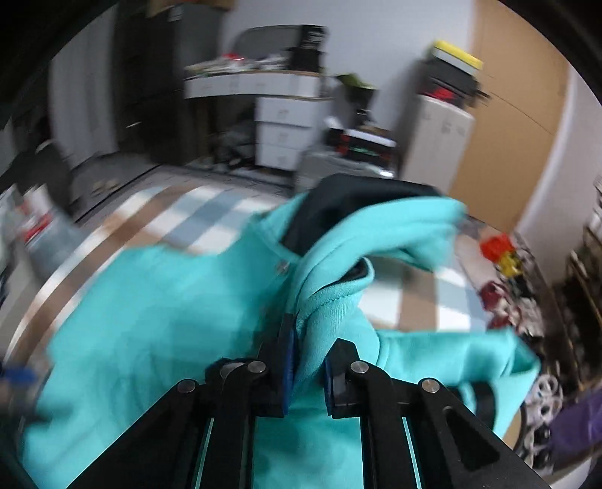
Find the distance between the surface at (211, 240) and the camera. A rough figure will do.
32 cm

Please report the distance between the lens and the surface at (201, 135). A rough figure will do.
144 cm

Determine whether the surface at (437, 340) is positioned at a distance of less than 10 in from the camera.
Yes

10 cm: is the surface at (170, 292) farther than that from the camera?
Yes

